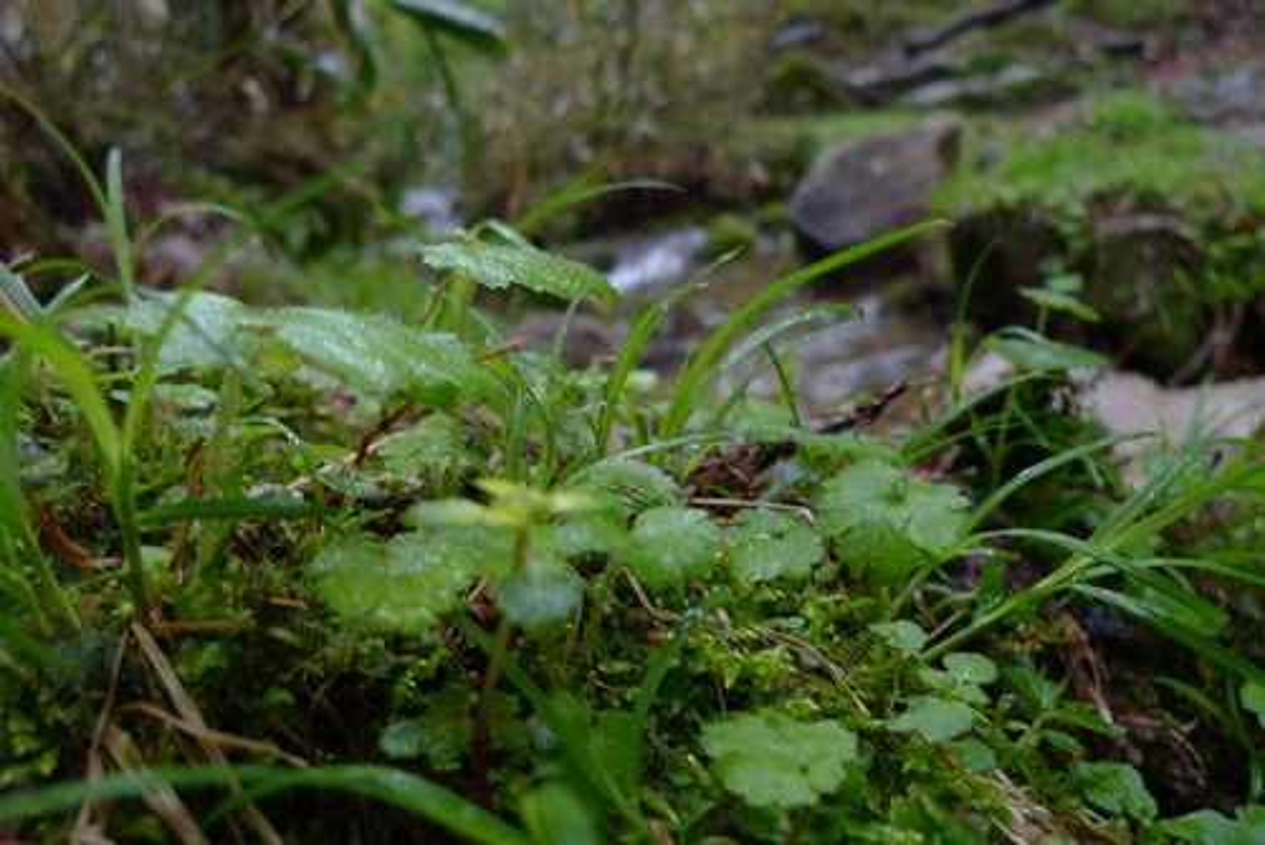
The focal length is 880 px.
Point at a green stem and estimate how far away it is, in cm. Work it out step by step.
Location: (494, 676)
Edge pixels: (481, 803), (522, 527)
Apparent span = √((522 − 481)² + (803 − 527)²) = 279 px
True span ≈ 4.7 cm
Distance = focal length × true span / apparent span = 880 × 4.7 / 279 = 14.8 cm
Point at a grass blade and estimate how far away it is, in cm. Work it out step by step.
Location: (752, 309)
Edge pixels: (664, 416), (942, 221)
Apparent span = √((942 − 664)² + (416 − 221)²) = 340 px
True span ≈ 9.3 cm
Distance = focal length × true span / apparent span = 880 × 9.3 / 340 = 24.1 cm
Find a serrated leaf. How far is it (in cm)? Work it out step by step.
Location: (320, 347)
Edge pixels: (102, 312), (502, 388)
Apparent span = √((502 − 102)² + (388 − 312)²) = 407 px
True span ≈ 7.3 cm
Distance = focal length × true span / apparent span = 880 × 7.3 / 407 = 15.8 cm
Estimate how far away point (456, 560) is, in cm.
16.3
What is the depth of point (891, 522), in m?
0.211
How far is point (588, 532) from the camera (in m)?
0.170
